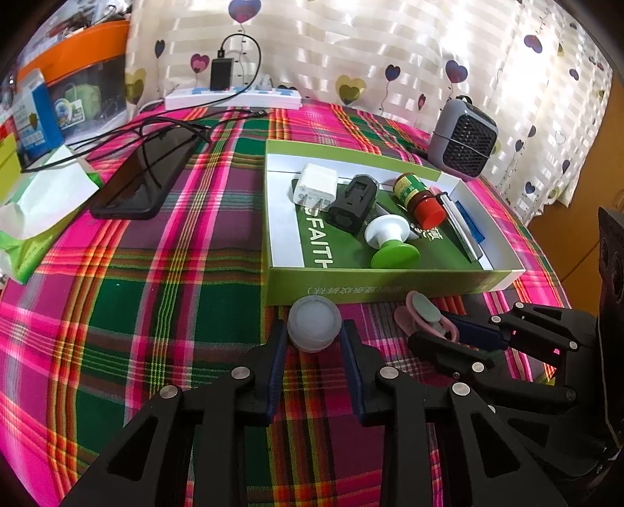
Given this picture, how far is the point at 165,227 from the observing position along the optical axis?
0.501ft

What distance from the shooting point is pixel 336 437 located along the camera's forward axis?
0.097m

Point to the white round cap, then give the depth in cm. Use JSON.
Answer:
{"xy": [314, 328], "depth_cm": 11.7}

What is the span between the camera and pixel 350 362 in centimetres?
8.7

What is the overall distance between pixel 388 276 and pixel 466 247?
0.446 feet

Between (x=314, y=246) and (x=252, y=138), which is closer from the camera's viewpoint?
(x=314, y=246)

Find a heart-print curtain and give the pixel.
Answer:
(351, 51)

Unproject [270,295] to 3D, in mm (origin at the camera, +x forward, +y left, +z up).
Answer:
(125, 22, -16)

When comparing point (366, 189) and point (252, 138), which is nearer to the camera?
point (366, 189)

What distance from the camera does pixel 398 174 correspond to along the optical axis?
0.775ft

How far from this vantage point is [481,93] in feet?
1.226

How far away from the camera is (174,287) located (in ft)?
0.419

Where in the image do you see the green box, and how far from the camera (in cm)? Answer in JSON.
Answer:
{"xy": [390, 286], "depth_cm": 13.5}

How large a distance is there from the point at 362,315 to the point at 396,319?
0.077 feet

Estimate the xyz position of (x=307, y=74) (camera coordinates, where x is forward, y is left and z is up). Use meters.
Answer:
(0.396, 0.008, 0.406)

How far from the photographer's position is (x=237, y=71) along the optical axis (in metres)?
0.367

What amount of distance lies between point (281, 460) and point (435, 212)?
21.4 centimetres

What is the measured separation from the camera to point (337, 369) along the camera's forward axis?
12.0 centimetres

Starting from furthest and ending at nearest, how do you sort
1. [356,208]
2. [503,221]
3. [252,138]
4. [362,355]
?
[503,221] → [252,138] → [356,208] → [362,355]

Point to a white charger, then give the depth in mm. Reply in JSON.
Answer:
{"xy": [315, 188], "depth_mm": 178}

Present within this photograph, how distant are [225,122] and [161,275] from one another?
0.262 m
